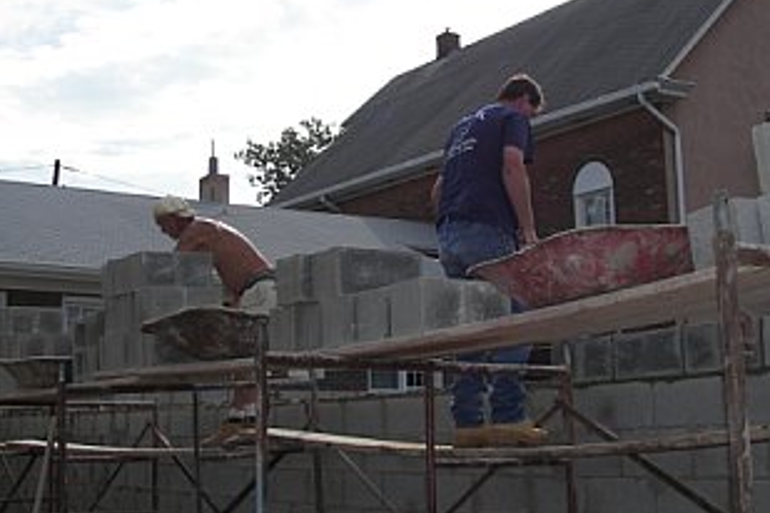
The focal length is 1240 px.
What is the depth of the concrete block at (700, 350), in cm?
535.7
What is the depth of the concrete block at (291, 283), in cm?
621.9
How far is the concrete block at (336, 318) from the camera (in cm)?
583.6
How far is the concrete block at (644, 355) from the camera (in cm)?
562.1
